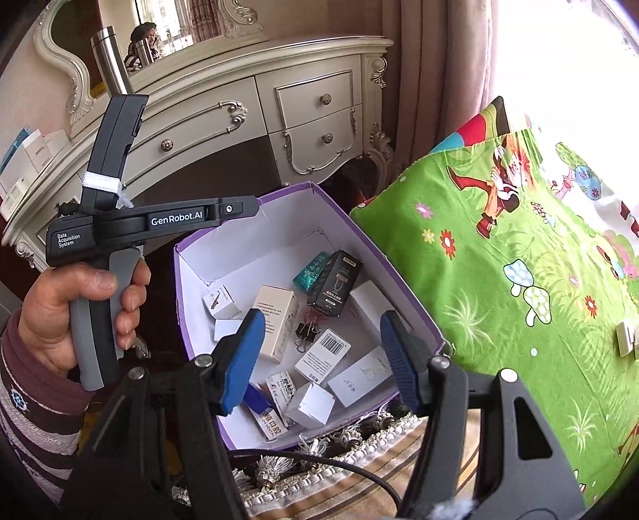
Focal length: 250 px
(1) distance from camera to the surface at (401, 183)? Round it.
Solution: Around 31 cm.
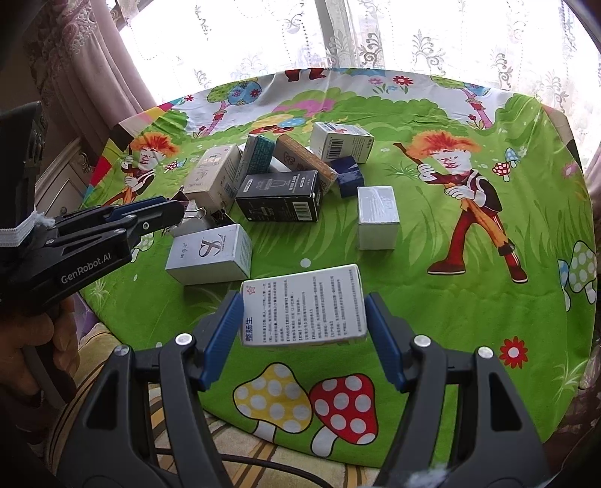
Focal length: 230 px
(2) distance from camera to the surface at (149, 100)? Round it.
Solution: Around 54 cm.
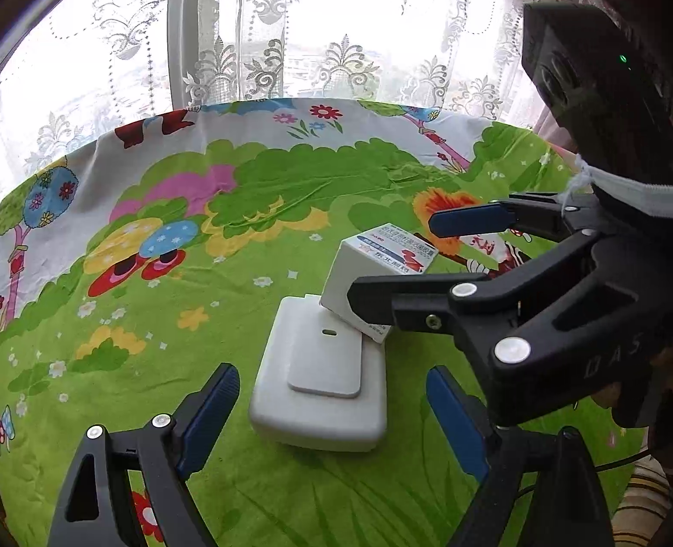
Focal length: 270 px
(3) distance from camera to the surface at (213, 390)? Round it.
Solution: Around 9 cm.
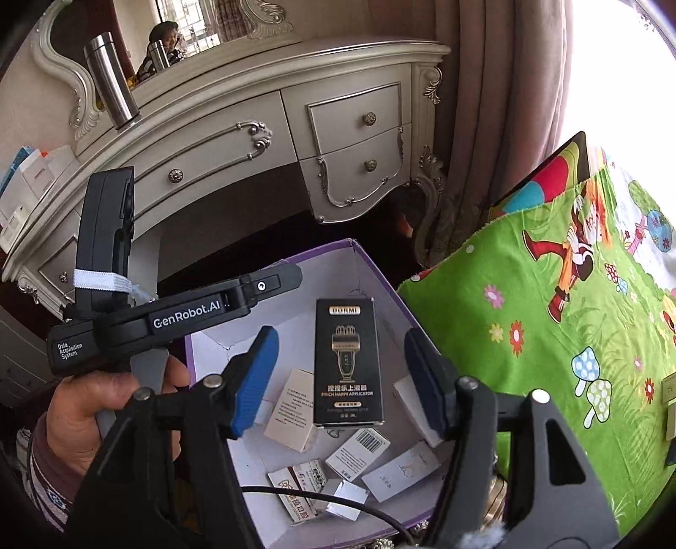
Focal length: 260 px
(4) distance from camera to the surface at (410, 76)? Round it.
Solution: Around 43 cm.
